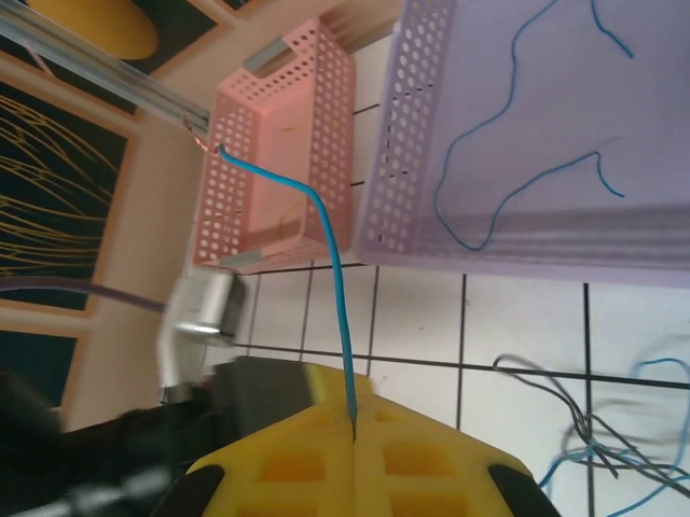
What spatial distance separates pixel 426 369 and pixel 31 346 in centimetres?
58.5

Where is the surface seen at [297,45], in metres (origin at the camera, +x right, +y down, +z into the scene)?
(-0.061, -0.279, 0.543)

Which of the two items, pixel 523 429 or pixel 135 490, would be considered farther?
pixel 523 429

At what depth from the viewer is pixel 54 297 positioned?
2.128ft

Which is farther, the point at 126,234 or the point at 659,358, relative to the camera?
the point at 126,234

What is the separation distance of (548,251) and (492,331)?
0.264 ft

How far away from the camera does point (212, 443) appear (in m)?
0.189

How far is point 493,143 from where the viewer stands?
0.400 m

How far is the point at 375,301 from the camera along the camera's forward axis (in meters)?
0.449

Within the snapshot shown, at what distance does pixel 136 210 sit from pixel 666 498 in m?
0.787

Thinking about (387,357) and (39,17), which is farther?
(39,17)

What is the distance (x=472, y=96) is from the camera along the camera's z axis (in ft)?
1.401

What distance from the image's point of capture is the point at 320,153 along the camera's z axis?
1.527 feet

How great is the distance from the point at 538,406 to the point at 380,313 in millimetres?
172

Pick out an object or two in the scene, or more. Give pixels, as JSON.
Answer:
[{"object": "blue cable", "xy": [337, 265]}]

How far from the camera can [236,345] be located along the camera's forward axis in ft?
1.915

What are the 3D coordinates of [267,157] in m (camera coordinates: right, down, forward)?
(-0.114, -0.157, 0.633)

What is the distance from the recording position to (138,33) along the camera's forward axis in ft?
2.102
